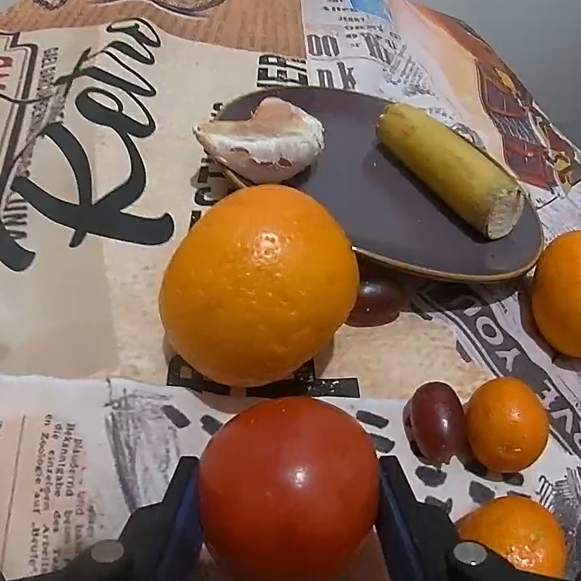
Q1. depth of the tomato
(Unit: centimeters) Tell me briefly.
A1. Somewhere near 9 cm.

Q2. Which is farther from the spot the photo was taken from, the grape or the peeled citrus segment? Tell me briefly.
A2. I'd go with the peeled citrus segment.

Q3. Report the depth value at the dark plate. (Unit: centimeters) Tell me briefly.
A3. Close to 21 cm.

